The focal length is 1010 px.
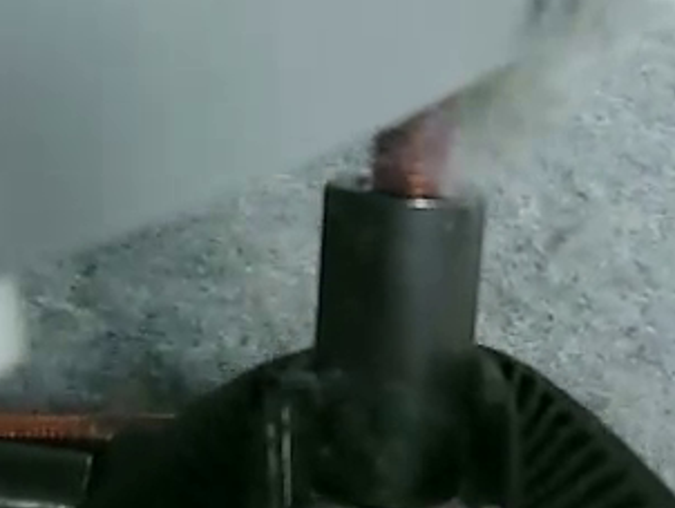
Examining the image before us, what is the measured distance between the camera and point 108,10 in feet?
0.215

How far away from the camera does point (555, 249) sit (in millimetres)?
295

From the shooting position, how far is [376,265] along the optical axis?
119 mm

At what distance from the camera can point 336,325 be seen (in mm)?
123

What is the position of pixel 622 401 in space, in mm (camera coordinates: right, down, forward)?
(74, 39, 260)

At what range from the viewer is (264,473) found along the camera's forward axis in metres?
0.112

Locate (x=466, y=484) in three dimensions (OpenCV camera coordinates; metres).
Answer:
(0.016, 0.028, 0.127)

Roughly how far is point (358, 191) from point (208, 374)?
12.3 cm

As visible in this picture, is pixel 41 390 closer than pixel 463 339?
No

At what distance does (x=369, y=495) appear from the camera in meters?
0.123

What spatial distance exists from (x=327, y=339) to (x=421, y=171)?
24 mm

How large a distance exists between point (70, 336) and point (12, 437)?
3.2cm

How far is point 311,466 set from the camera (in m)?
0.125

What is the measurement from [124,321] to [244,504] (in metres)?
0.143

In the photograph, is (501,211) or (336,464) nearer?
(336,464)

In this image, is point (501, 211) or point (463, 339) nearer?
point (463, 339)

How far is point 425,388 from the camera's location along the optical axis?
0.121 metres
